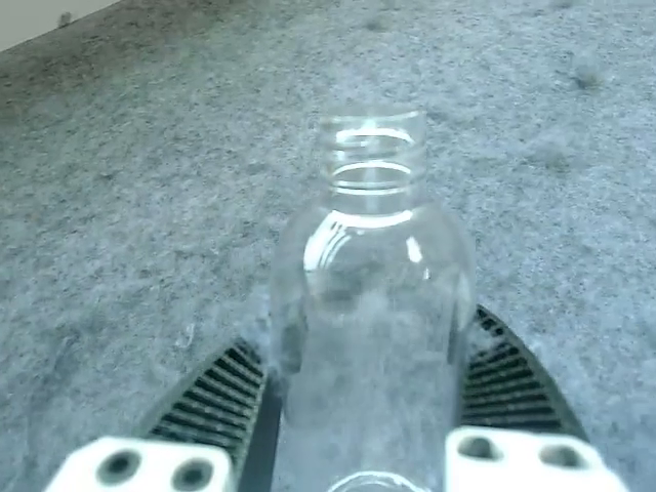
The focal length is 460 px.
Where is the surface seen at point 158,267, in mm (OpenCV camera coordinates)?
(-83, 10, 229)

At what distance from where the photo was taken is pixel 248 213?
0.247 m

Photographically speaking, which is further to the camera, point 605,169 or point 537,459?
point 605,169

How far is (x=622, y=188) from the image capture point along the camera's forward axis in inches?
9.59

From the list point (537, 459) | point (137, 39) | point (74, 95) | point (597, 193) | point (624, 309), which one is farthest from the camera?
point (137, 39)

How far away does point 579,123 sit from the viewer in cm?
27.8

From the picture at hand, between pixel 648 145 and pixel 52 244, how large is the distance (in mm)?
331

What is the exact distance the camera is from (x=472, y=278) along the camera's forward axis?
214 mm

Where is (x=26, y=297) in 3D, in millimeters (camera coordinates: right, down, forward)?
(-144, 25, 222)

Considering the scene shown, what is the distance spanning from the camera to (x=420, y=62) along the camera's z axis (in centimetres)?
32.8

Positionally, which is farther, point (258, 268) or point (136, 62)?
point (136, 62)

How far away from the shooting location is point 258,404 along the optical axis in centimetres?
9.6

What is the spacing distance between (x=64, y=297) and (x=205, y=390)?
15.9 centimetres

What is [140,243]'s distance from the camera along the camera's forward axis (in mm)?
239

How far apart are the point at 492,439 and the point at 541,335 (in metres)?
0.136

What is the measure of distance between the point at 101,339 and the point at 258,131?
0.152 meters

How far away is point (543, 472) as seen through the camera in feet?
0.227
